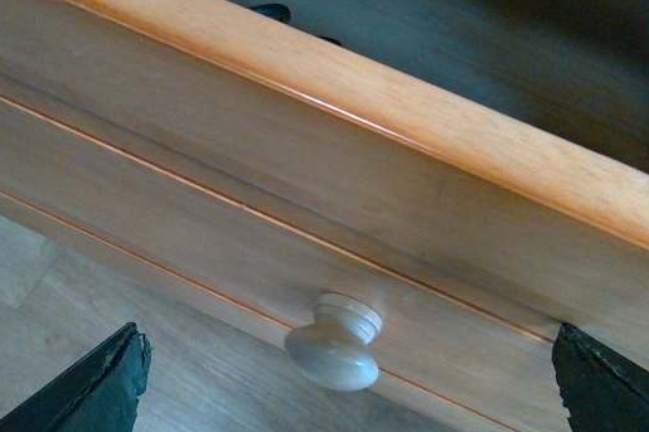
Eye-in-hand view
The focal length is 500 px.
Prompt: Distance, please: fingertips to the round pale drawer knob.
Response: 12mm.

